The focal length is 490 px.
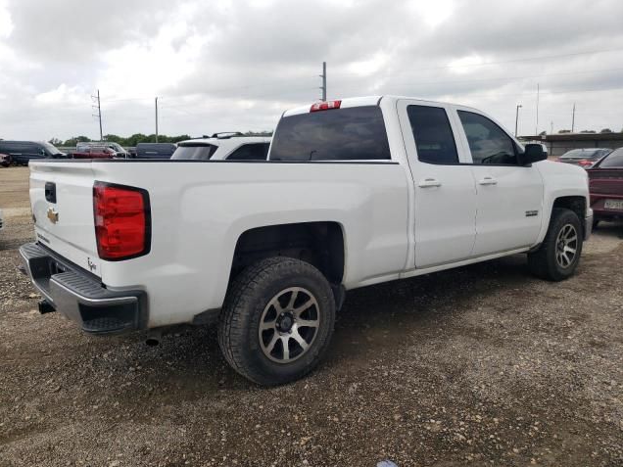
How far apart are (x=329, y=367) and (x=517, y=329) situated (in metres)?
1.71

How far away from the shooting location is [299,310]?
3.15 m

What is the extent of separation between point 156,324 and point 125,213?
2.08 ft

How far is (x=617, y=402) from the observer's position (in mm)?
2886

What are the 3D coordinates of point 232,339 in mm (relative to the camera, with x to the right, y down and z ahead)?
(-463, 621, 2876)

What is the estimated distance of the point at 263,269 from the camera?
9.81 feet

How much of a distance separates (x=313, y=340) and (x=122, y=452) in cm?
129

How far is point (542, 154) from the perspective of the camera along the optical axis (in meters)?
4.65

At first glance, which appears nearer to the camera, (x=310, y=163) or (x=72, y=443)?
(x=72, y=443)

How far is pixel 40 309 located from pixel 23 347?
709 millimetres

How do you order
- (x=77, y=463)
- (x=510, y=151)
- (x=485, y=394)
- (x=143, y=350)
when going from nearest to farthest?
(x=77, y=463) < (x=485, y=394) < (x=143, y=350) < (x=510, y=151)

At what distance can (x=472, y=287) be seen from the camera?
5281 mm

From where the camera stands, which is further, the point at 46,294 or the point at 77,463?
the point at 46,294

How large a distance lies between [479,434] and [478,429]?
41mm

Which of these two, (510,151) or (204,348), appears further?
(510,151)

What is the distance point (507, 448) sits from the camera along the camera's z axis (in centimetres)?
249

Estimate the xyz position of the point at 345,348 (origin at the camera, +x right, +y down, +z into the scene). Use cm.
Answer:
(26, 87, 373)

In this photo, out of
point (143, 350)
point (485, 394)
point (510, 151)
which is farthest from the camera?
point (510, 151)

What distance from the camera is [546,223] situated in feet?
16.7

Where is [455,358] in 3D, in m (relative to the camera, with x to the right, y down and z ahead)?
(1.03, 0.90, 3.50)

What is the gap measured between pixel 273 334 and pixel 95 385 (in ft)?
4.03

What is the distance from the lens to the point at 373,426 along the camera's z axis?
8.81ft

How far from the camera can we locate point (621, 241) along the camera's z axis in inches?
314
